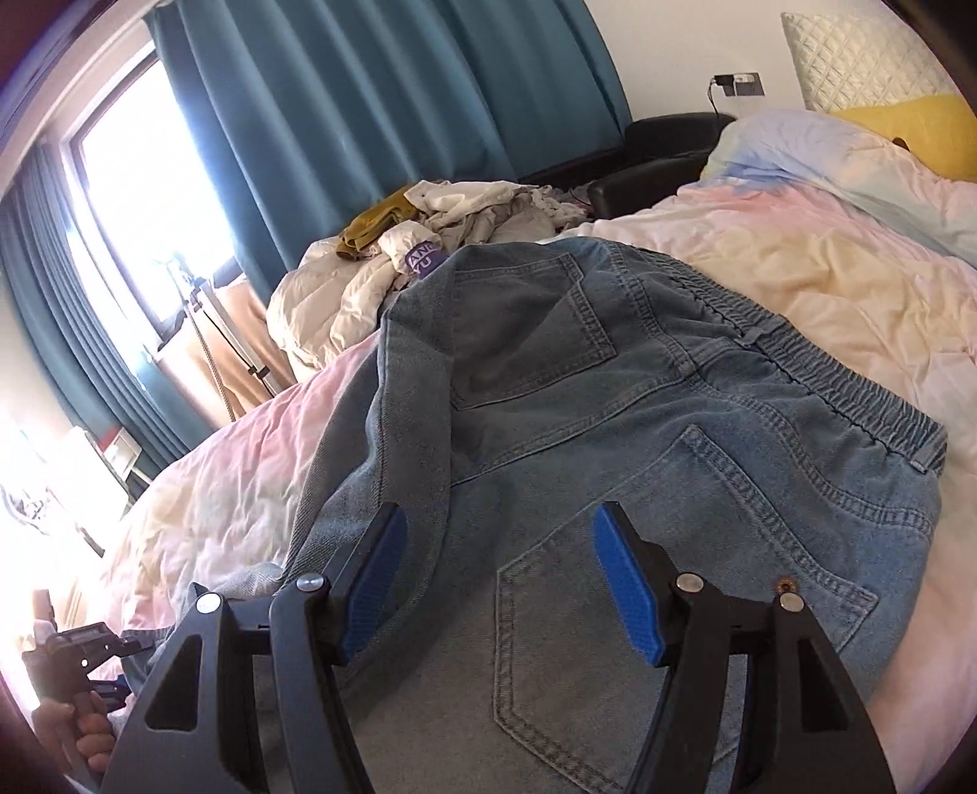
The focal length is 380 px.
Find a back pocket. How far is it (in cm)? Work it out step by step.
Pixel: (527, 326)
Edge pixels: (454, 340), (597, 319)
Size in the image = √((597 - 454)² + (340 - 319)²) = 145 px
True size ≈ 11.5 cm
Depth = focal length × true size / size in the image = 380 × 11.5 / 145 = 30.1 cm
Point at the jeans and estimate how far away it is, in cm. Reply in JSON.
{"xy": [530, 387], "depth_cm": 28.0}
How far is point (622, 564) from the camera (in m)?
0.088
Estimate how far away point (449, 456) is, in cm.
23.6
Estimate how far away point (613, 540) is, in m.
0.096
